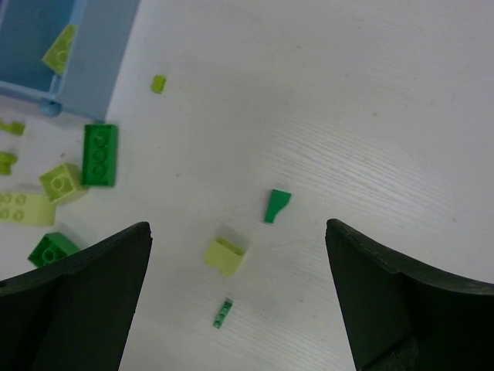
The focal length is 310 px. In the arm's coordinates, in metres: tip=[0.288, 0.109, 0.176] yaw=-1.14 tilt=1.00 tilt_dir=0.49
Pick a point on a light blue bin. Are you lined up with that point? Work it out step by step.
Light blue bin: pixel (32, 23)
Where the gripper would land if lowered straight down: (258, 226)
Offset right in the image ≈ -0.208 m
Offset up in the image ≈ 0.194 m
Image right, in the arm's axes = (cos(yaw), sin(yaw)) = (cos(-1.14), sin(-1.14)) = (0.418, -0.909)
Image up, in the arm's axes = (-sin(yaw), cos(yaw)) = (0.909, 0.418)
Move = offset right × image right + offset up × image up = -0.208 × (0.418, -0.909) + 0.194 × (0.909, 0.418) = (0.089, 0.270) m
Goal = tip + move = (0.288, 0.109) + (0.089, 0.270) = (0.377, 0.379) m
Distance to move = √(0.089² + 0.270²) = 0.284 m
Lined up (within 0.02 m)? 0.284 ≥ 0.02, so no
